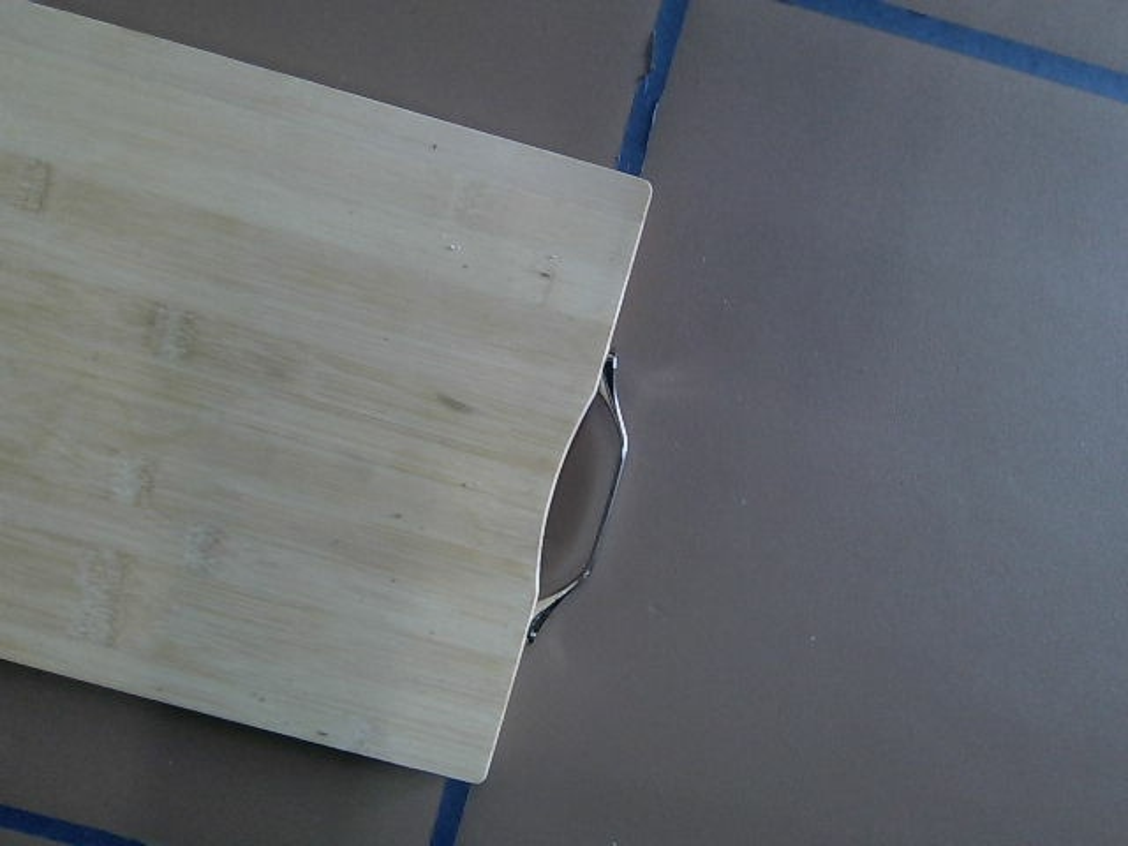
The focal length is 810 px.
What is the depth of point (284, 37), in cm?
30.5
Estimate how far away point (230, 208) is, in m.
0.298
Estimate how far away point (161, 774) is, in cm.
32.8
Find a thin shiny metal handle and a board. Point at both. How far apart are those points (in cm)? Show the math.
Thin shiny metal handle: pixel (608, 395), depth ≈ 31.8 cm
Board: pixel (307, 316), depth ≈ 30.1 cm
Difference across the image ≈ 11.6 cm
Depth difference = 31.8 − 30.1 = 1.7 cm
Distance = √(difference across the image² + depth difference²) = √(11.6² + 1.7²) = 11.7 cm
